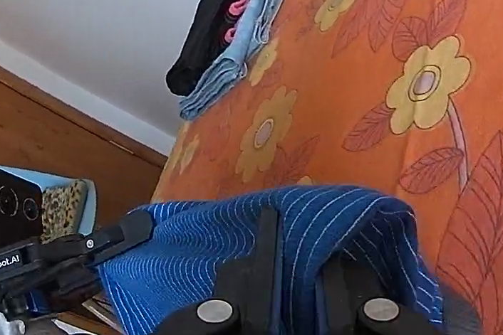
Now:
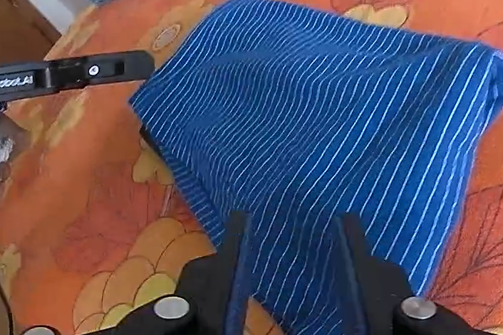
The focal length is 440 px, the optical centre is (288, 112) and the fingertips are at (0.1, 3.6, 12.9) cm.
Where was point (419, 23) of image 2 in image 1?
[471, 47]
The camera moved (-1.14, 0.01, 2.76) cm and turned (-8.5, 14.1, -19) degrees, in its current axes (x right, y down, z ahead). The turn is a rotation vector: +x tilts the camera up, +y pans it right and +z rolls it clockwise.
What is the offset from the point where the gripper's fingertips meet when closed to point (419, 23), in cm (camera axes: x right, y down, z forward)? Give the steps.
In image 1: (471, 47)
Lens distortion: too large to triangulate
Estimated depth ≈ 23.1 cm
Right of the camera ≈ 7.2 cm
Down from the camera ≈ -4.9 cm
From the fingertips = (right, down, depth) - fingertips = (7.2, -4.9, 23.1) - (0.1, 3.6, 12.9) = (7.1, -8.5, 10.2) cm
Between the fingers? no
